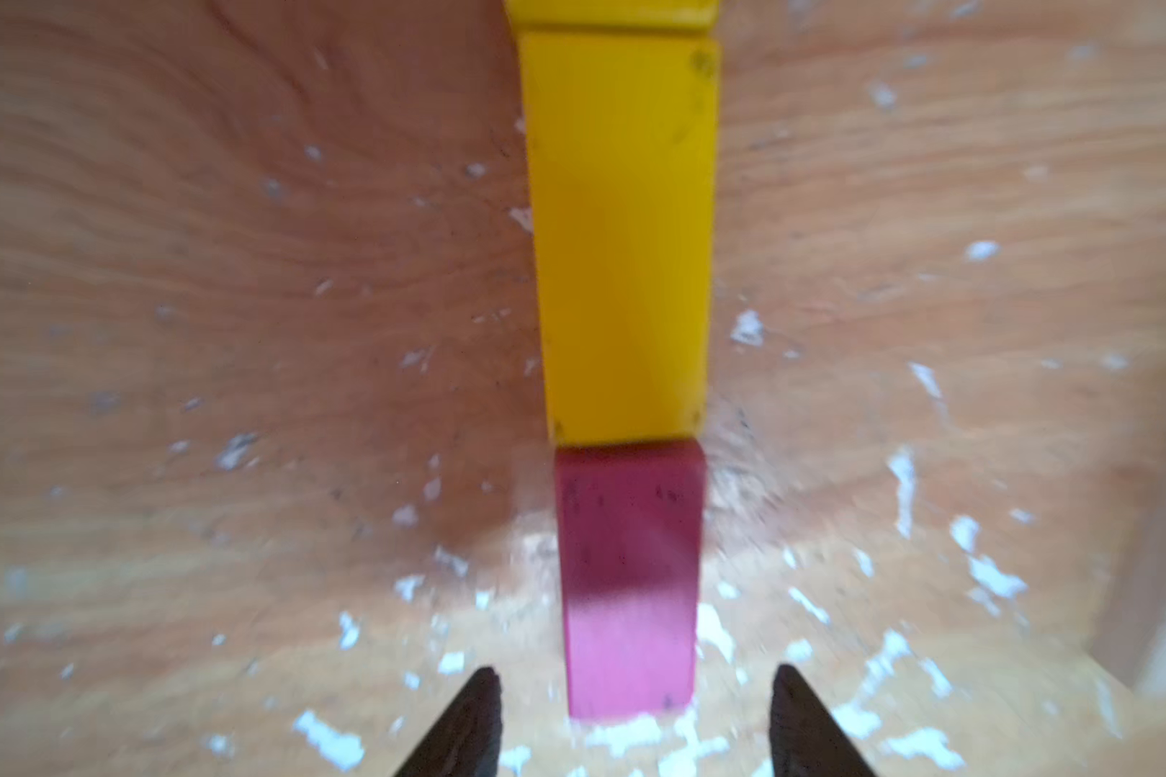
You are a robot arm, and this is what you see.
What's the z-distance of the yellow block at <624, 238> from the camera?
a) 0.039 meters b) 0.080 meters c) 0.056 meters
b

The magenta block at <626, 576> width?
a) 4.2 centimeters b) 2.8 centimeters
b

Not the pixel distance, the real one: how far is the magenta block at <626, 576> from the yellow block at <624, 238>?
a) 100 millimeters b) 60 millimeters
b

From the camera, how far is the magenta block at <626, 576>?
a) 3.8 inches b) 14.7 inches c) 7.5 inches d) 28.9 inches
a

